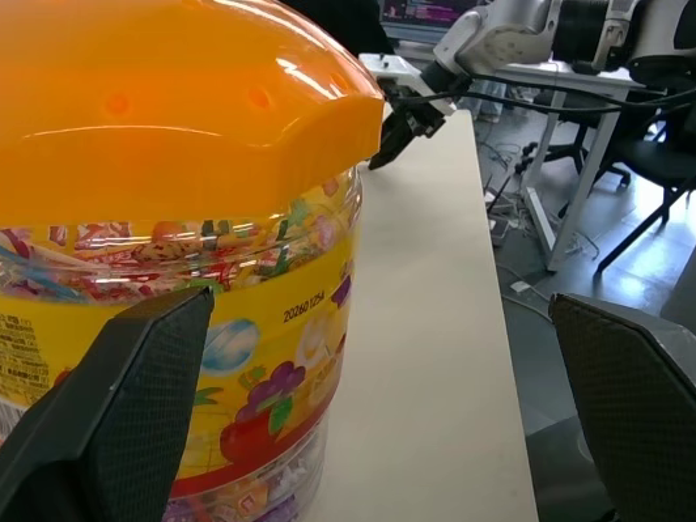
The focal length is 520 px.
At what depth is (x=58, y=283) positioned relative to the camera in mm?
109

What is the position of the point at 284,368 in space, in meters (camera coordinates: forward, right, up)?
(0.149, -0.018, -0.031)

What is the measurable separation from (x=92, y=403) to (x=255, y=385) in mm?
86

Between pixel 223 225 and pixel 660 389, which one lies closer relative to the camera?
pixel 660 389

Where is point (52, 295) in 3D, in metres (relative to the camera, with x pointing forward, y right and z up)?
(0.109, -0.063, -0.007)

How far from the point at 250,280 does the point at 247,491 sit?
88 millimetres

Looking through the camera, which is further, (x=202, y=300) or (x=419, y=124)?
(x=419, y=124)

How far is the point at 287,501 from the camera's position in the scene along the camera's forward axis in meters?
0.200

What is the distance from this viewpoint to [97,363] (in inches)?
2.62

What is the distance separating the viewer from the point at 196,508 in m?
0.166

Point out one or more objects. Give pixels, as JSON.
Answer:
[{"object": "jar", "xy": [126, 220]}]

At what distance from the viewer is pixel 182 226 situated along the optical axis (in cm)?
11.1

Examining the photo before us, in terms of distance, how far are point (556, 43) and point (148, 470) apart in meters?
0.507

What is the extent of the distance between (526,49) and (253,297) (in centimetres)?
45.1

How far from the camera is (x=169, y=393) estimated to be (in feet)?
0.251

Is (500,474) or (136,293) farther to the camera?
(500,474)

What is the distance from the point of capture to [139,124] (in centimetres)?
9.2

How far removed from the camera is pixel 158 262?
0.113 meters
